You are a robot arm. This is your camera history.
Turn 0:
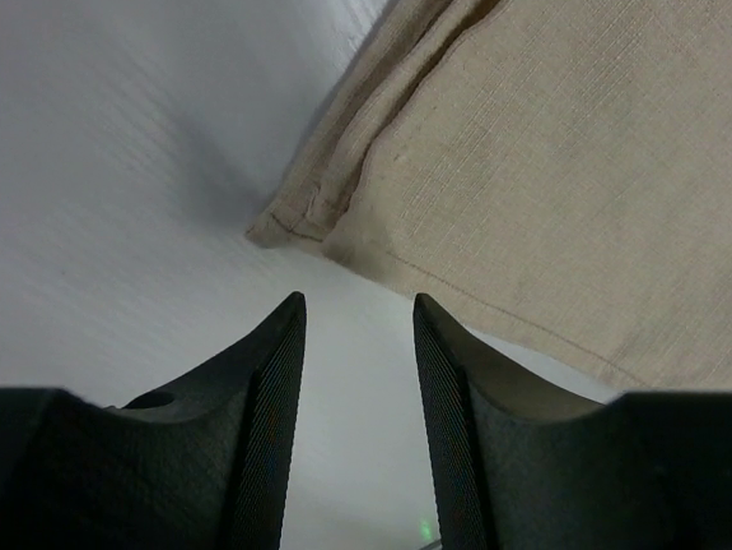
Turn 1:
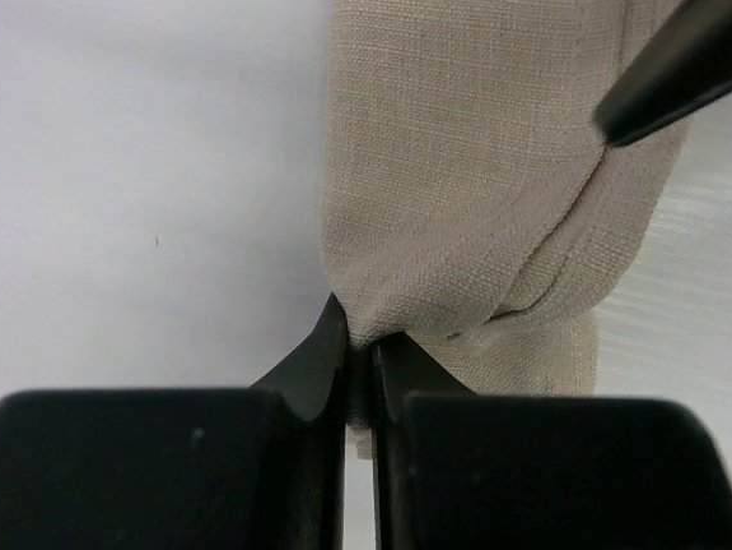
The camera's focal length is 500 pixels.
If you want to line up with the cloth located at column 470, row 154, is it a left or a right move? Right.
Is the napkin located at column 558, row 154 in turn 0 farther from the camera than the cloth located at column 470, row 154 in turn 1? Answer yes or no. Yes.
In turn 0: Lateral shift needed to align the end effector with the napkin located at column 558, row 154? Right 2.5 inches.
